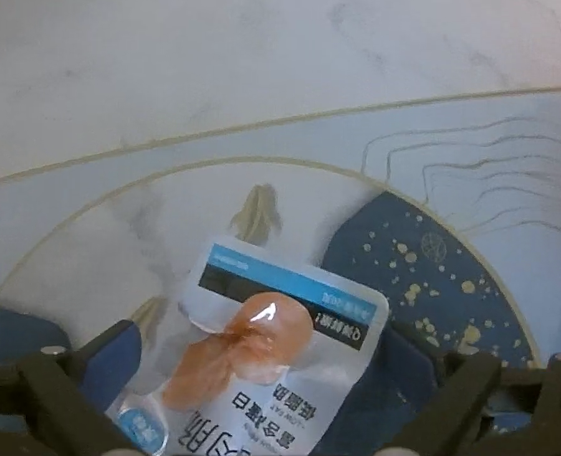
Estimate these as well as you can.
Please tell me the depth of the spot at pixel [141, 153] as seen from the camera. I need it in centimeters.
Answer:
approx. 23.2 cm
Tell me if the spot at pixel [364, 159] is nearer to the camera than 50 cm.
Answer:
yes
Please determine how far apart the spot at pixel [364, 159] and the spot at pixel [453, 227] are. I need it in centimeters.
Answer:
approx. 5.3 cm
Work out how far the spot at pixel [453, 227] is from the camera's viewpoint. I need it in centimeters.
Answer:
approx. 18.7 cm
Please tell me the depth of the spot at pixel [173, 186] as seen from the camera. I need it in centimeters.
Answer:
approx. 21.6 cm
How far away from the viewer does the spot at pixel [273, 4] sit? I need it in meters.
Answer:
approx. 0.300 m
